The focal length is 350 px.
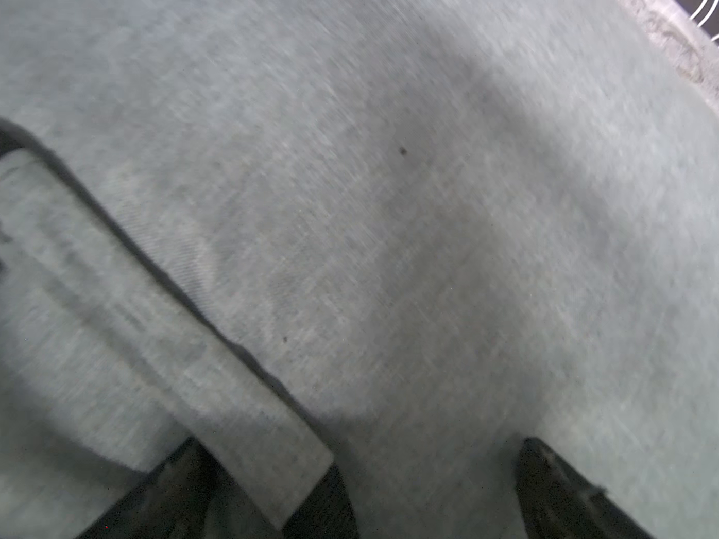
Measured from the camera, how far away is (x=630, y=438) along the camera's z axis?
105 millimetres

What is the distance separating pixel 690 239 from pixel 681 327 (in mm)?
33

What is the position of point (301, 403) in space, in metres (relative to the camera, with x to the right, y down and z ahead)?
(-0.015, 0.033, 0.090)

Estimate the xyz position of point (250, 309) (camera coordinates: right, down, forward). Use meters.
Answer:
(-0.028, 0.010, 0.090)

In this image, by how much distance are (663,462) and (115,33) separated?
0.649 feet

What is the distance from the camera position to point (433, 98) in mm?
115

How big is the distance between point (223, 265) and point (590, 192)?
4.83 inches

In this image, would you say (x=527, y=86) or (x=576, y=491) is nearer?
(x=576, y=491)

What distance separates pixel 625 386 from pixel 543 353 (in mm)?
31

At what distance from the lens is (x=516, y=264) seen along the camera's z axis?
0.109 meters

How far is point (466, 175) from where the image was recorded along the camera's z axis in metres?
0.112

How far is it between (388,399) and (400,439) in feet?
0.035

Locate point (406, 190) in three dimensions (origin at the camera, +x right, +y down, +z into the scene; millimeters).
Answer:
(15, -23, 107)

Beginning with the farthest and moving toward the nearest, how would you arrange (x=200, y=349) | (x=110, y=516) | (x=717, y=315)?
(x=717, y=315), (x=200, y=349), (x=110, y=516)

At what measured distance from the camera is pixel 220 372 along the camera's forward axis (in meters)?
0.088

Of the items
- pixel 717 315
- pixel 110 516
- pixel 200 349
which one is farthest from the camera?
pixel 717 315

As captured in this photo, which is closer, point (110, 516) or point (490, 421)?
point (110, 516)

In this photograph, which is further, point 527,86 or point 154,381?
point 527,86

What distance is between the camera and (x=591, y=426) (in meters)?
0.104

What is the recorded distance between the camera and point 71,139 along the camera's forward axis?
85 mm

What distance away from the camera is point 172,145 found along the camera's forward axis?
9.1 centimetres

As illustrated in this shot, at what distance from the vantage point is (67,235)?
8.4cm
